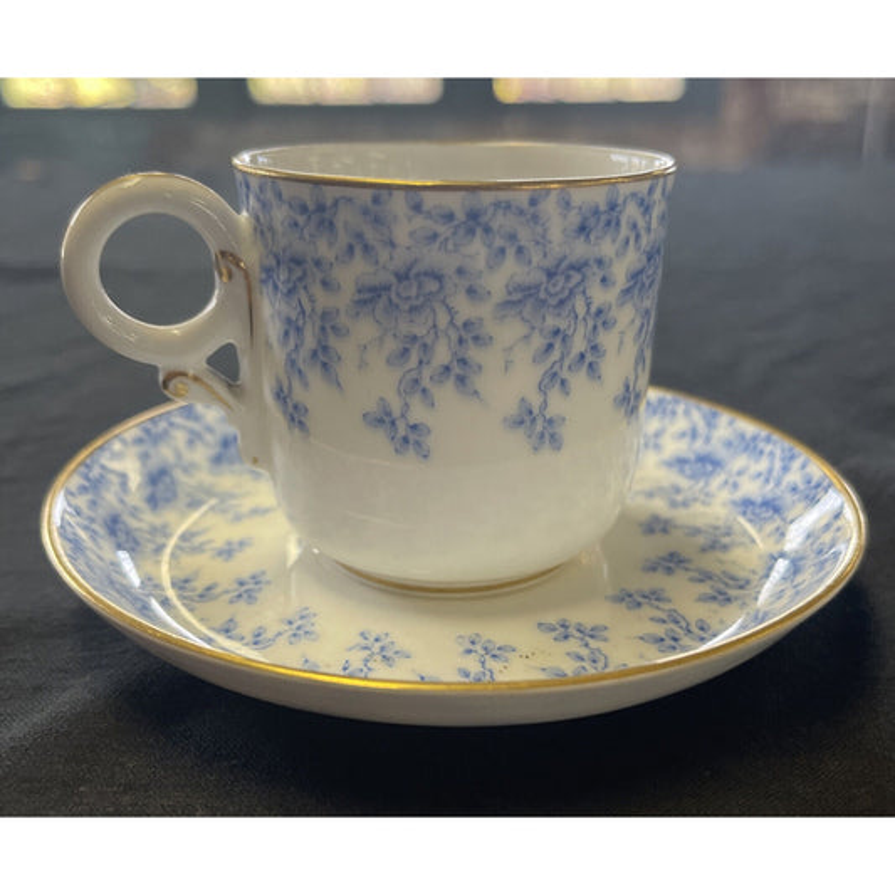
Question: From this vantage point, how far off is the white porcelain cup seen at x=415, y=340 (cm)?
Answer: The white porcelain cup seen at x=415, y=340 sits about 23.0 cm away.

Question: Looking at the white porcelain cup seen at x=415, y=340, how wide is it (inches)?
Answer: roughly 2.6 in

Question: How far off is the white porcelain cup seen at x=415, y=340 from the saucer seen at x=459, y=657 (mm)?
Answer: About 48 mm, straight-line.

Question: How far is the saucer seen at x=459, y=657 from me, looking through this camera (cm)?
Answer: 23.7 cm or so.

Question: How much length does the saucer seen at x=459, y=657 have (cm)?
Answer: I'd guess 12.7 cm.

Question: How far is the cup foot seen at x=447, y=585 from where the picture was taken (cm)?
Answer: It's roughly 25.0 cm from the lens.

